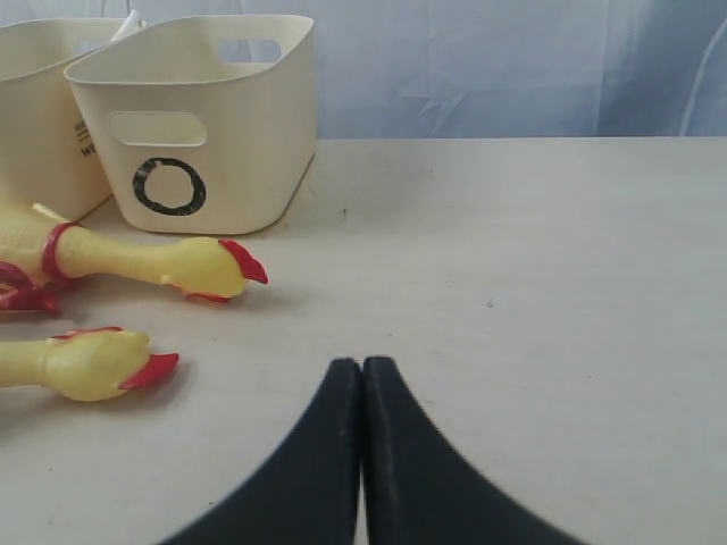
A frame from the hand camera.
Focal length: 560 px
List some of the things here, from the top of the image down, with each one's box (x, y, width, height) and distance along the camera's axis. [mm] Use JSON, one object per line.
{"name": "beige plastic bin", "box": [66, 15, 250, 220], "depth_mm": 463}
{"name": "beige plastic bin", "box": [0, 18, 124, 202], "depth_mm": 494}
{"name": "yellow rubber chicken", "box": [0, 204, 268, 108], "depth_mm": 413}
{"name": "yellow rubber chicken", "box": [0, 327, 178, 75], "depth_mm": 345}

